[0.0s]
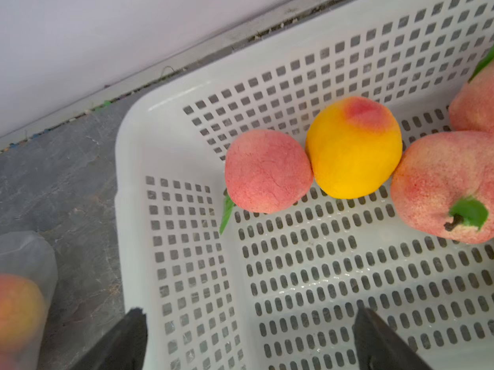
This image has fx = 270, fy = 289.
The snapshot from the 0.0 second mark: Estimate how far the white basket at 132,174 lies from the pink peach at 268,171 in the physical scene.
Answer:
9.5 centimetres
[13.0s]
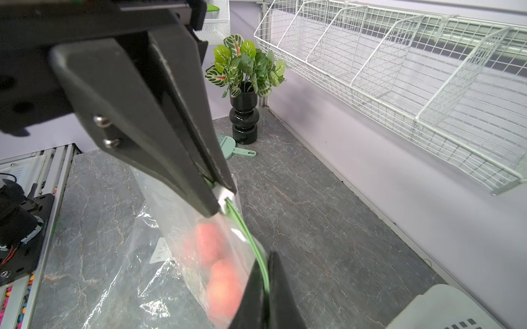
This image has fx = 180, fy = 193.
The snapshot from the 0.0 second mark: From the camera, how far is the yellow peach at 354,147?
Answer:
18.1 centimetres
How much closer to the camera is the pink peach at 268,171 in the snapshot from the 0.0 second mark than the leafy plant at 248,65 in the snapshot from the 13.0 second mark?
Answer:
28.1 centimetres
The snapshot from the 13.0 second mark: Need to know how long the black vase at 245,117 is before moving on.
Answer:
20.1 centimetres
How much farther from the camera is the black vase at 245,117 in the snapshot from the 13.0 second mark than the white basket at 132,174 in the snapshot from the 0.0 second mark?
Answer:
41.7 centimetres
